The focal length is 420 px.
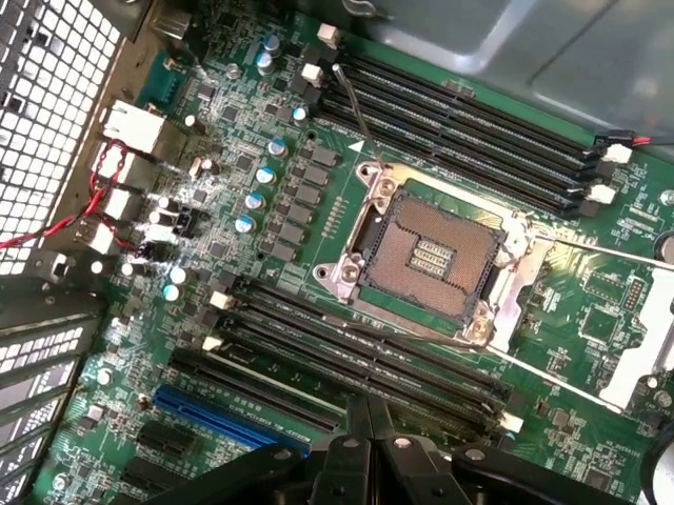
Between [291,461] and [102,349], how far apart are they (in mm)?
162

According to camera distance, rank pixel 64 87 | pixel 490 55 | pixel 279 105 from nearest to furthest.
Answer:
pixel 64 87, pixel 490 55, pixel 279 105

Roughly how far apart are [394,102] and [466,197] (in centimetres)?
6.0

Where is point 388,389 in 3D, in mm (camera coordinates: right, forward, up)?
(26, 205, -66)

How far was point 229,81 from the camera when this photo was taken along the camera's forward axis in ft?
0.696

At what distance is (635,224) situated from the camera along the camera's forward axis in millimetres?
207

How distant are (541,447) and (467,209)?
0.413 feet

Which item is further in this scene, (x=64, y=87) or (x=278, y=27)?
(x=278, y=27)

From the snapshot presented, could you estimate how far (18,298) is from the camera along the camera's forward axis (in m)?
0.174

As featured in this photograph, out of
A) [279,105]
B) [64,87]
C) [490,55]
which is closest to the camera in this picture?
[64,87]

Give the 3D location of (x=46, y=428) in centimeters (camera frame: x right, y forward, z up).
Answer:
(-14.5, 20.5, -8.6)

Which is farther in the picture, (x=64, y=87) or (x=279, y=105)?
(x=279, y=105)

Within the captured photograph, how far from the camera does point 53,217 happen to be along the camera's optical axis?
0.177m

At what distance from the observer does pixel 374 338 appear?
20.5cm

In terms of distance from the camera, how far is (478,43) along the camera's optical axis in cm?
18.5

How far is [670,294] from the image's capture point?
15.8cm

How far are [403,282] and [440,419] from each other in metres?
0.071

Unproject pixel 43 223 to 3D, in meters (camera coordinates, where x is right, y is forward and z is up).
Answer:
(-0.125, 0.175, 0.014)

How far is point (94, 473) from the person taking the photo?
0.212 metres

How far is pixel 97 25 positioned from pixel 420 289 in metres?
0.179

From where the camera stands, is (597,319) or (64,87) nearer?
(64,87)

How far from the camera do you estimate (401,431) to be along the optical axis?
20.6cm

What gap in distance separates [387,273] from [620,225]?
12.1 centimetres
